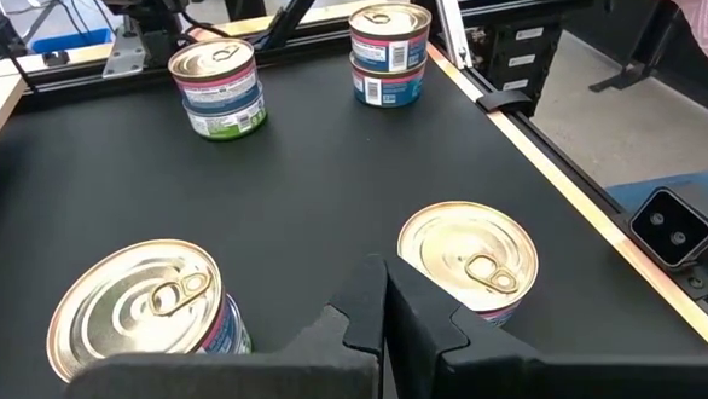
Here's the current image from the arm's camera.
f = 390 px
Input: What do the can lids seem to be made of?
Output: Shiny metal
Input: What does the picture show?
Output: A dark gripper is over a black work surface with several labelled tin cans on it, including two stacked pairs at the back.
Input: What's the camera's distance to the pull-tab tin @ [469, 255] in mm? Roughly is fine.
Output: approx. 248 mm
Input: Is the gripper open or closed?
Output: Closed or nearly closed
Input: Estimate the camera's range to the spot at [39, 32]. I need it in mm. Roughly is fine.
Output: approx. 2810 mm
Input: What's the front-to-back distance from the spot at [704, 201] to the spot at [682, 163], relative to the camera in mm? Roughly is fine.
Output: approx. 1336 mm
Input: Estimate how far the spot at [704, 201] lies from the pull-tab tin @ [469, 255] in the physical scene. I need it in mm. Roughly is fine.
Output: approx. 159 mm
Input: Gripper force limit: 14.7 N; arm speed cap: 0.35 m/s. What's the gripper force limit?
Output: 14.7 N
